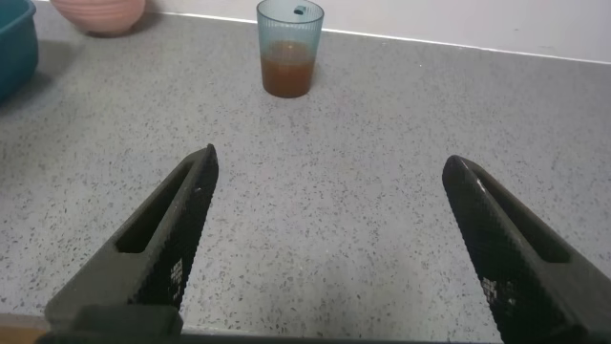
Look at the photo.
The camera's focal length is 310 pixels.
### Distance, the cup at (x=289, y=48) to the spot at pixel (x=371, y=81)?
Approximately 16.7 cm

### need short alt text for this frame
Gripper view over a speckled grey surface

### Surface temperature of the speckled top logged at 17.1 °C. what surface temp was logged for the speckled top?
17.1 °C

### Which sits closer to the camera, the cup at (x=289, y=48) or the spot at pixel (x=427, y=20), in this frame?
The cup at (x=289, y=48)

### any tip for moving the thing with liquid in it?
grip gently, keep it upright

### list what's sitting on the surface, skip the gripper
glass of brown liquid, pink bowl, teal container

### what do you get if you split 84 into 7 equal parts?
Each part is 12.

